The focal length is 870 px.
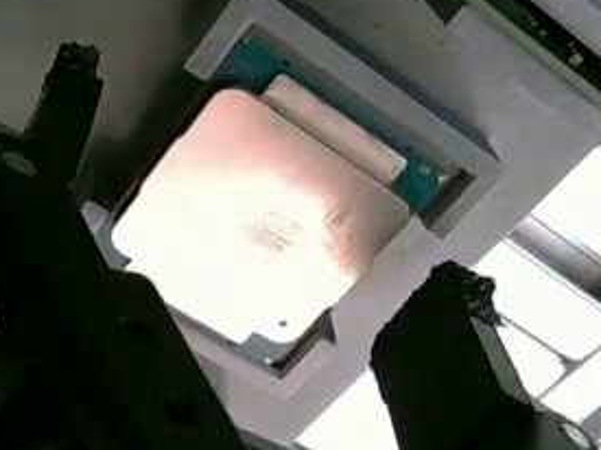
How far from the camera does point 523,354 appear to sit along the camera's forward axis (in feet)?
0.676

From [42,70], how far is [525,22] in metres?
0.081

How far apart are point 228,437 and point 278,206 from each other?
8.1 cm

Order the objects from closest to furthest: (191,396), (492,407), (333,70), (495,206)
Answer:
(191,396) < (492,407) < (333,70) < (495,206)

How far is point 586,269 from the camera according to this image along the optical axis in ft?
0.643

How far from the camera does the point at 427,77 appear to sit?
0.159 metres

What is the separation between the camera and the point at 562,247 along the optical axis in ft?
0.631

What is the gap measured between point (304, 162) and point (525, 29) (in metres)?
0.041

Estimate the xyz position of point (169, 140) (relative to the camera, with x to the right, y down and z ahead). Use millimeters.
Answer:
(-23, -15, 151)

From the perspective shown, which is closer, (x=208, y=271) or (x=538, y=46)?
(x=538, y=46)

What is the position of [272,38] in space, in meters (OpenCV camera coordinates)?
(-0.005, -0.030, 0.144)

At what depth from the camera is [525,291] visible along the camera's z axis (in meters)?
0.197

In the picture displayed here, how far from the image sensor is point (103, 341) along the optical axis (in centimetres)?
8.1

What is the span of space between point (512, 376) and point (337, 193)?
1.75 inches

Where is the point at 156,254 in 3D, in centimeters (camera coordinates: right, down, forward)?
(-2.7, 0.5, 15.8)

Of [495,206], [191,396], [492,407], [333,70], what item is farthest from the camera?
[495,206]

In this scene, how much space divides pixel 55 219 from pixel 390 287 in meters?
0.096

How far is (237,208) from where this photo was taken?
0.507ft

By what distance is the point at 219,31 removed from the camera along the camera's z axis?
0.141 meters

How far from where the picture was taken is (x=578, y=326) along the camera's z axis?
0.666 feet

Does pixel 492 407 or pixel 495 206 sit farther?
pixel 495 206
